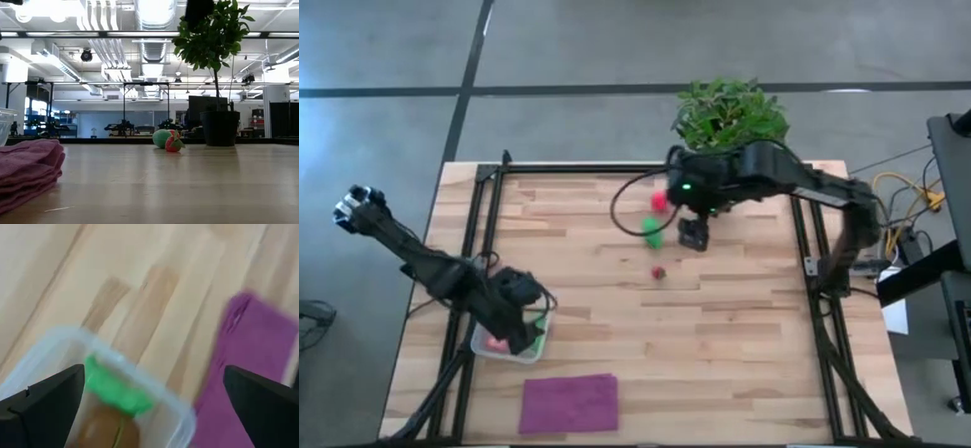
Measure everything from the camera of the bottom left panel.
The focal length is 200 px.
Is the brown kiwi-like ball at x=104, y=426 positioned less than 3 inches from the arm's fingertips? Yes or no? No.
